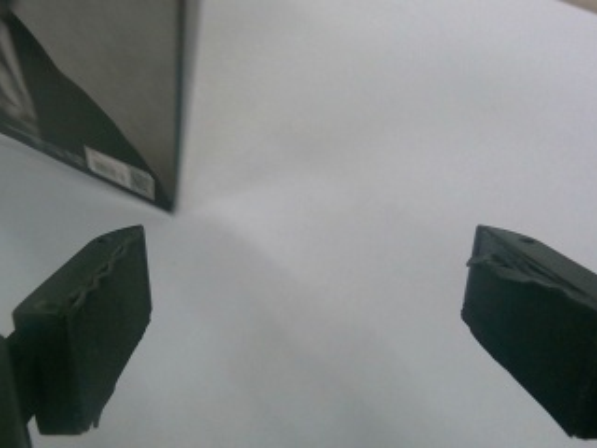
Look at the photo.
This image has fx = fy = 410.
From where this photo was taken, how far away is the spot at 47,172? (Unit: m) 0.211 m
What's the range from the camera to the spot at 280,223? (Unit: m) 0.204 m
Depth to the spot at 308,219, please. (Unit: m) 0.206 m
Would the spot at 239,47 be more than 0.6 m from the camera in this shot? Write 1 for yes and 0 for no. 0
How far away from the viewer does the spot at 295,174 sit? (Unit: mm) 221 mm
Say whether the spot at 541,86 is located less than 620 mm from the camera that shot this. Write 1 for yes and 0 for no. 1
